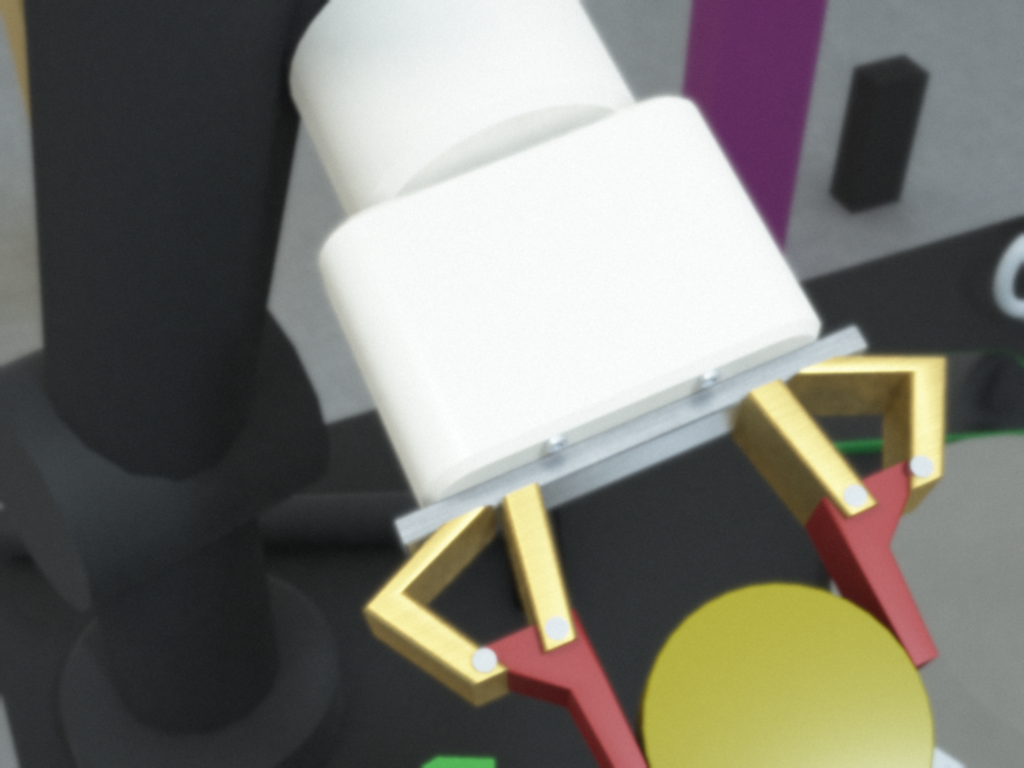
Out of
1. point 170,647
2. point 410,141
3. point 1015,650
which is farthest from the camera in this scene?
point 1015,650

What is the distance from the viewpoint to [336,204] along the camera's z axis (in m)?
2.159

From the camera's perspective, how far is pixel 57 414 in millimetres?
468

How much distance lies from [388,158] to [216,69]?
50mm

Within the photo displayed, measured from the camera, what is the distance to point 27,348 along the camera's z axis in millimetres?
1903

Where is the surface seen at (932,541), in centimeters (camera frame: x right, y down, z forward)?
(21.0, 7.9, 71.1)

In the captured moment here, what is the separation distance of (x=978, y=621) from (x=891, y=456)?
1.366ft

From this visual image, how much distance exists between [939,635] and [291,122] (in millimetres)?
446

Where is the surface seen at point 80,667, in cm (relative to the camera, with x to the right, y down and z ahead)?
(-18.6, 12.2, 61.5)

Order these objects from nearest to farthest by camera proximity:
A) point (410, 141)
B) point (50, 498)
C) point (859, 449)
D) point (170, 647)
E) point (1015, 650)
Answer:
point (410, 141), point (50, 498), point (170, 647), point (1015, 650), point (859, 449)

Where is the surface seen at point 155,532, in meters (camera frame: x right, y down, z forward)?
(-0.121, 0.050, 0.484)

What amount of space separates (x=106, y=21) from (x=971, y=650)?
0.512 m

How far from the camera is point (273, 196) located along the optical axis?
379 millimetres

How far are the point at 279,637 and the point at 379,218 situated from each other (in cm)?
37.0

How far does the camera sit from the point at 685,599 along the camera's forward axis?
0.692 metres

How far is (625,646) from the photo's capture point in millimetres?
671

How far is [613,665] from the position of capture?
66.2cm

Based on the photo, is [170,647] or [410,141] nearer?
[410,141]

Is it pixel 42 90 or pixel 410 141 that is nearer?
pixel 410 141

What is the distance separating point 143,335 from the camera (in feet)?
1.323

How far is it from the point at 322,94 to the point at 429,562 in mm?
107

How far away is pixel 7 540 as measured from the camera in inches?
27.12
